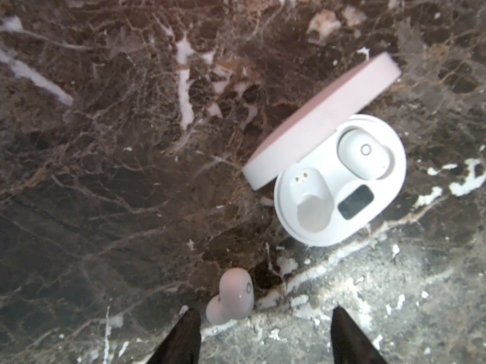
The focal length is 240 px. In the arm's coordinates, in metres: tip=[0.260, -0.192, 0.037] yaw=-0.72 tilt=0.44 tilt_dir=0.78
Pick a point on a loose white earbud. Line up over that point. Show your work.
Loose white earbud: pixel (230, 295)
Going straight down, the gripper lands at: (259, 289)
Error right in the image ≈ -0.013 m
Error up in the image ≈ 0.004 m
Image right, in the arm's axes = (cos(yaw), sin(yaw)) = (cos(-0.72), sin(-0.72)) = (0.752, -0.659)
Image up, in the arm's axes = (-sin(yaw), cos(yaw)) = (0.659, 0.752)
Move = error right × image right + error up × image up = -0.013 × (0.752, -0.659) + 0.004 × (0.659, 0.752) = (-0.007, 0.012) m
Target = tip + move = (0.260, -0.192) + (-0.007, 0.012) = (0.253, -0.180) m
Distance to move = √((-0.007)² + 0.012²) = 0.014 m
Already lined up (within 0.02 m)? 0.014 < 0.02, so yes
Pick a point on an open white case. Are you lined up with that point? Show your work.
Open white case: pixel (339, 232)
Going straight down, the gripper lands at: (259, 289)
Error right in the image ≈ 0.034 m
Error up in the image ≈ 0.031 m
Image right, in the arm's axes = (cos(yaw), sin(yaw)) = (cos(-0.72), sin(-0.72)) = (0.752, -0.659)
Image up, in the arm's axes = (-sin(yaw), cos(yaw)) = (0.659, 0.752)
Move = error right × image right + error up × image up = 0.034 × (0.752, -0.659) + 0.031 × (0.659, 0.752) = (0.046, 0.001) m
Target = tip + move = (0.260, -0.192) + (0.046, 0.001) = (0.306, -0.191) m
Distance to move = √(0.046² + 0.001²) = 0.046 m
Lined up (within 0.02 m)? 0.046 ≥ 0.02, so no
